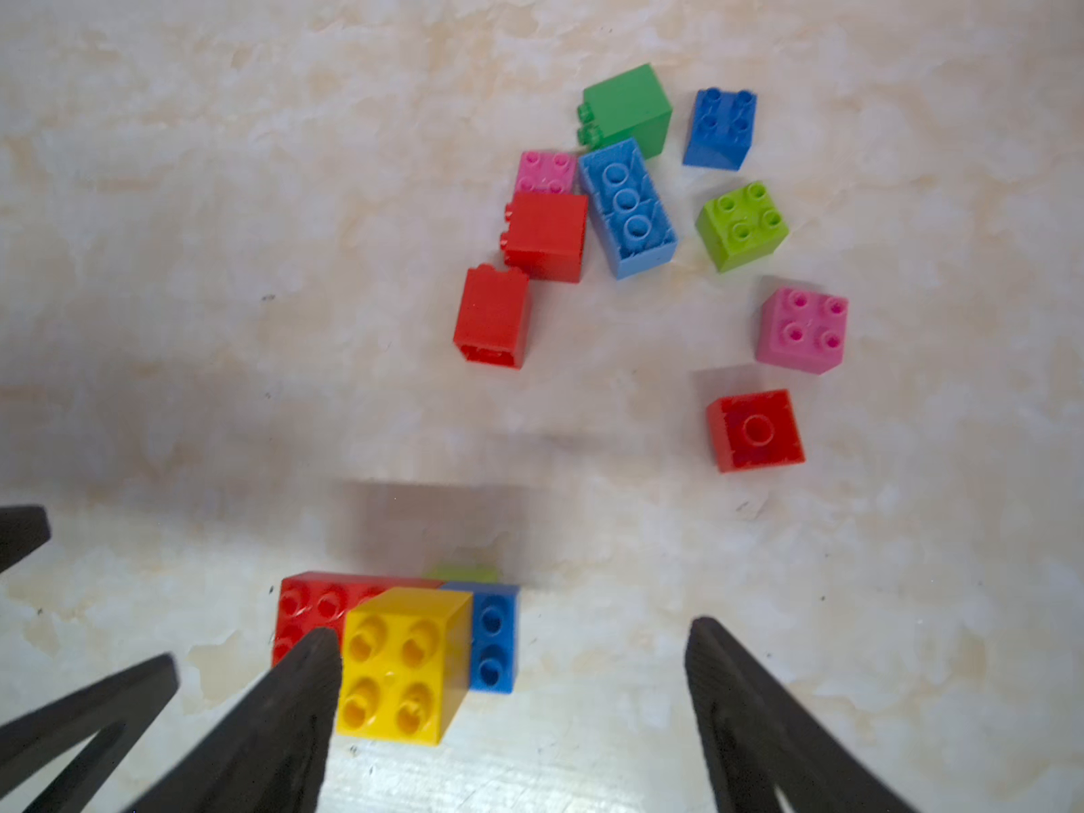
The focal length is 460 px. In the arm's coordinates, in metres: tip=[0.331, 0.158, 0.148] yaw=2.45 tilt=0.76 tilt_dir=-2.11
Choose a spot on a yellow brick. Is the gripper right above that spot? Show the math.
Yellow brick: at (405, 650)
Spot straight below the gripper: (553, 584)
Gap right in the picture: about -0.040 m
Gap up in the picture: about -0.010 m
Picture right, in the arm's axes = (cos(yaw), sin(yaw)) = (cos(2.45), sin(2.45)) = (-0.770, 0.638)
Picture up, in the arm's axes = (-sin(yaw), cos(yaw)) = (-0.638, -0.770)
Move = gap right * picture right + gap up * picture up = -0.040 * (-0.770, 0.638) + (-0.010) * (-0.638, -0.770) = (0.037, -0.018) m
New position = tip + move = (0.331, 0.158) + (0.037, -0.018) = (0.368, 0.140) m
Length of the move = sqrt(0.037^2 + (-0.018)^2) = 0.041 m
Lined up (within 0.02 m)? 0.041 >= 0.02, so no
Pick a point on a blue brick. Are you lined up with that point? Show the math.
Blue brick: at (627, 213)
Spot straight below the gripper: (553, 584)
Gap right in the picture: about 0.043 m
Gap up in the picture: about 0.176 m
Picture right, in the arm's axes = (cos(yaw), sin(yaw)) = (cos(2.45), sin(2.45)) = (-0.770, 0.638)
Picture up, in the arm's axes = (-sin(yaw), cos(yaw)) = (-0.638, -0.770)
Move = gap right * picture right + gap up * picture up = 0.043 * (-0.770, 0.638) + 0.176 * (-0.638, -0.770) = (-0.145, -0.108) m
New position = tip + move = (0.331, 0.158) + (-0.145, -0.108) = (0.186, 0.050) m
Length of the move = sqrt((-0.145)^2 + (-0.108)^2) = 0.181 m
Lined up (within 0.02 m)? 0.181 >= 0.02, so no
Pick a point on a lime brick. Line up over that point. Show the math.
Lime brick: at (740, 221)
Spot straight below the gripper: (553, 584)
Gap right in the picture: about 0.100 m
Gap up in the picture: about 0.168 m
Picture right, in the arm's axes = (cos(yaw), sin(yaw)) = (cos(2.45), sin(2.45)) = (-0.770, 0.638)
Picture up, in the arm's axes = (-sin(yaw), cos(yaw)) = (-0.638, -0.770)
Move = gap right * picture right + gap up * picture up = 0.100 * (-0.770, 0.638) + 0.168 * (-0.638, -0.770) = (-0.184, -0.066) m
New position = tip + move = (0.331, 0.158) + (-0.184, -0.066) = (0.147, 0.092) m
Length of the move = sqrt((-0.184)^2 + (-0.066)^2) = 0.195 m
Already lined up (within 0.02 m)? 0.195 >= 0.02, so no
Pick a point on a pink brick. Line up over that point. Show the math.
Pink brick: at (803, 317)
Spot straight below the gripper: (553, 584)
Gap right in the picture: about 0.123 m
Gap up in the picture: about 0.118 m
Picture right, in the arm's axes = (cos(yaw), sin(yaw)) = (cos(2.45), sin(2.45)) = (-0.770, 0.638)
Picture up, in the arm's axes = (-sin(yaw), cos(yaw)) = (-0.638, -0.770)
Move = gap right * picture right + gap up * picture up = 0.123 * (-0.770, 0.638) + 0.118 * (-0.638, -0.770) = (-0.170, -0.012) m
New position = tip + move = (0.331, 0.158) + (-0.170, -0.012) = (0.161, 0.146) m
Length of the move = sqrt((-0.170)^2 + (-0.012)^2) = 0.170 m
Already lined up (within 0.02 m)? 0.170 >= 0.02, so no
